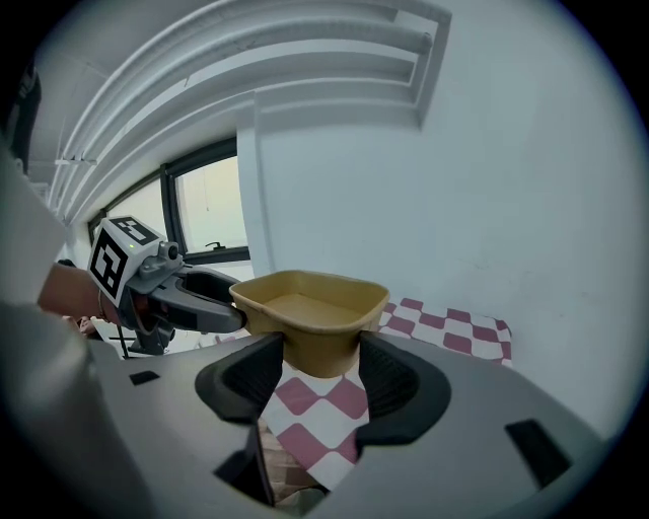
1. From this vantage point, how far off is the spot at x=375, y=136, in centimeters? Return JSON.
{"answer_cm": 69.2}
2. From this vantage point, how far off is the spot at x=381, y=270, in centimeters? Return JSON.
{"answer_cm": 88.4}
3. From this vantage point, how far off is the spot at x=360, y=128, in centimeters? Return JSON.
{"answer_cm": 68.0}
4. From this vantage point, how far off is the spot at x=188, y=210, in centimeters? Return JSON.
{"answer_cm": 104.5}
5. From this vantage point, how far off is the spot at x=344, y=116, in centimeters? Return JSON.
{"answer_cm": 66.1}
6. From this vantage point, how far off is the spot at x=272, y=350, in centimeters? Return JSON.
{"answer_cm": 7.9}
